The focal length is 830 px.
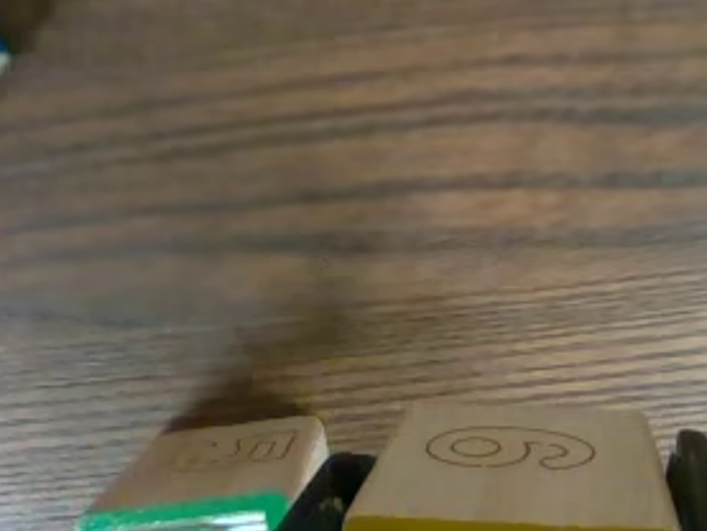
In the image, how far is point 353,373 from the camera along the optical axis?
151mm

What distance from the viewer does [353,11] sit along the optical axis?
0.460 ft

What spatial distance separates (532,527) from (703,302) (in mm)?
84

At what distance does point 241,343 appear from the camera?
152mm

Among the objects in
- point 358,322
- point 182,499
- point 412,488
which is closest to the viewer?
point 412,488

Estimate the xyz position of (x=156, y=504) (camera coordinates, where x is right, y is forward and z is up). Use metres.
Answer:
(-0.027, 0.128, -0.034)

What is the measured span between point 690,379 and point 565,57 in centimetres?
6.2

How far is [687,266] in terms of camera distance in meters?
0.140

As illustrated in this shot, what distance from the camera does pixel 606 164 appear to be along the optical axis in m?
0.139

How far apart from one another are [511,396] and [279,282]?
46 millimetres

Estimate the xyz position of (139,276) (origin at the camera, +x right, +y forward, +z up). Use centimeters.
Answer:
(-3.6, 15.3, -0.2)

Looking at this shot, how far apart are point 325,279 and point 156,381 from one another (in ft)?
0.114

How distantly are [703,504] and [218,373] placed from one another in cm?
9.7

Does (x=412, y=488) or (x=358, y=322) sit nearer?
(x=412, y=488)

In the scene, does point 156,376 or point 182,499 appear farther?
point 156,376

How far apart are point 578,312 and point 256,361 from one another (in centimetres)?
5.7

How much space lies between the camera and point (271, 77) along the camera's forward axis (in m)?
0.144

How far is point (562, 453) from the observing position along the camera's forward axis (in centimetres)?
8.6

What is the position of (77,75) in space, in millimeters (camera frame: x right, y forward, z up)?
(-46, 148, 32)

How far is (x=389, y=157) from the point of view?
0.470 ft

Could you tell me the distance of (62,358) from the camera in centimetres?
15.7

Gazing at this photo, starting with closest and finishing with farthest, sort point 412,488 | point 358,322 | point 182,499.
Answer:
1. point 412,488
2. point 182,499
3. point 358,322
